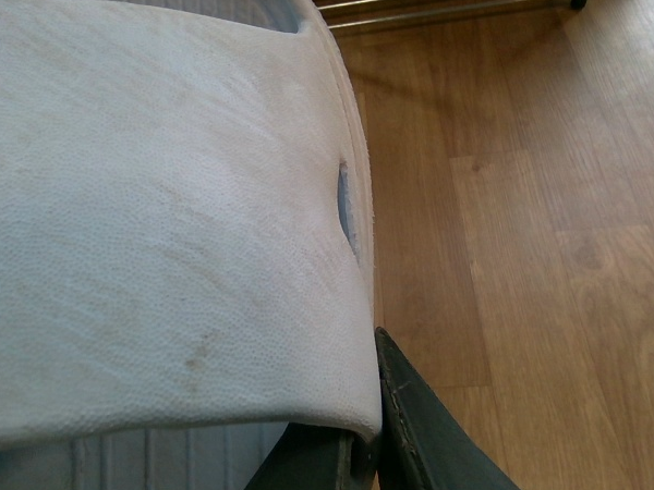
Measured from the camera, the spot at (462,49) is 68 centimeters away.
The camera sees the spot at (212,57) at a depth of 7 centimeters.
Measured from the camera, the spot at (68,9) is 7 centimeters away.
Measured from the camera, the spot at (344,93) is 10 centimeters away.
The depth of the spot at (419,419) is 7 centimeters.
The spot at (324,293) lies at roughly 7 centimeters from the camera.
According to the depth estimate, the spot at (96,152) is 6 centimeters from the camera.
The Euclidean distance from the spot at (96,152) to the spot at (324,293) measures 4 centimeters.
